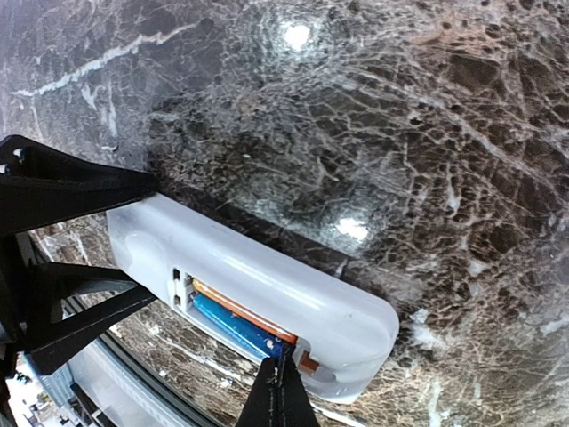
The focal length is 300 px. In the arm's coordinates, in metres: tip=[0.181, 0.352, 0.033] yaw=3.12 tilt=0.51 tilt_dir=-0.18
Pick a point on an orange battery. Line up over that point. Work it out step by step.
Orange battery: at (244, 311)
Going straight down, the gripper lands at: (305, 329)
Offset right in the image ≈ -0.015 m
Offset up in the image ≈ 0.016 m
Image right, in the arm's axes = (cos(yaw), sin(yaw)) = (cos(3.12), sin(3.12)) = (-1.000, 0.022)
Image up, in the arm's axes = (-sin(yaw), cos(yaw)) = (-0.022, -1.000)
Move = offset right × image right + offset up × image up = -0.015 × (-1.000, 0.022) + 0.016 × (-0.022, -1.000) = (0.015, -0.016) m
Target = tip + move = (0.181, 0.352) + (0.015, -0.016) = (0.196, 0.336) m
Length of the move = √(0.015² + (-0.016)²) = 0.022 m
Lined up already (within 0.02 m)? 0.022 ≥ 0.02, so no
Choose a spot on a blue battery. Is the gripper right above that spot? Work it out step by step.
Blue battery: at (233, 326)
Going straight down, the gripper lands at: (305, 329)
Offset right in the image ≈ -0.020 m
Offset up in the image ≈ 0.008 m
Image right, in the arm's axes = (cos(yaw), sin(yaw)) = (cos(3.12), sin(3.12)) = (-1.000, 0.022)
Image up, in the arm's axes = (-sin(yaw), cos(yaw)) = (-0.022, -1.000)
Move = offset right × image right + offset up × image up = -0.020 × (-1.000, 0.022) + 0.008 × (-0.022, -1.000) = (0.020, -0.008) m
Target = tip + move = (0.181, 0.352) + (0.020, -0.008) = (0.201, 0.344) m
Length of the move = √(0.020² + (-0.008)²) = 0.022 m
Lined up (within 0.02 m)? 0.022 ≥ 0.02, so no
